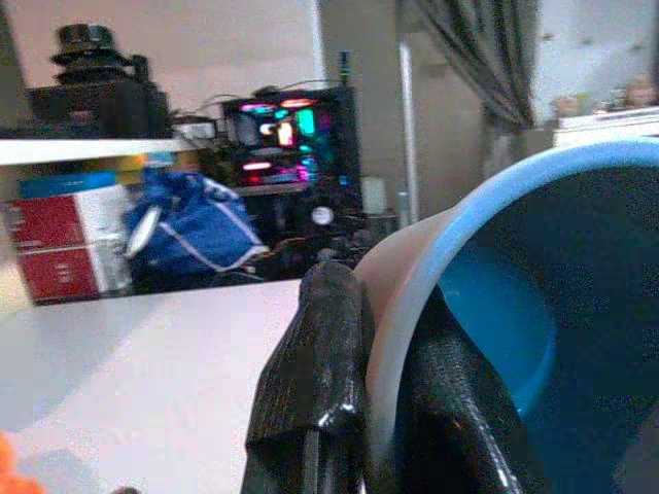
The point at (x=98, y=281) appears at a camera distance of 82.7 cm.
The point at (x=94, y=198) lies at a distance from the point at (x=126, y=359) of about 44.2 cm.
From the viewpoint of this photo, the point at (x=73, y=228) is 80.2 cm away.
